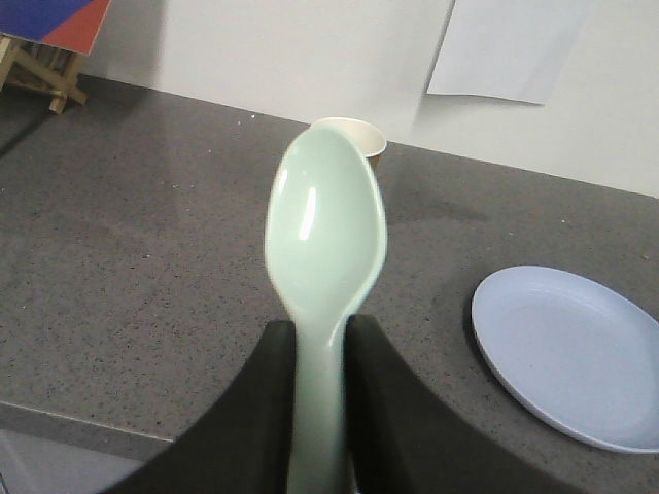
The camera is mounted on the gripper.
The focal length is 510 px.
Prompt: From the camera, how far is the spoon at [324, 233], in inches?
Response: 6.4 inches.

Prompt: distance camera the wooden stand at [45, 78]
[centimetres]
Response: 68.7 centimetres.

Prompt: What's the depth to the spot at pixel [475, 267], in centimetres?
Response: 62.5 centimetres.

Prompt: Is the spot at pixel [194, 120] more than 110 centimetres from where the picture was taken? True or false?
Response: False.

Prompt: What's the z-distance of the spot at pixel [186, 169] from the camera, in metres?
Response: 0.693 metres.

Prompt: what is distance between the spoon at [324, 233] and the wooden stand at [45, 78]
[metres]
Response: 0.670 metres.

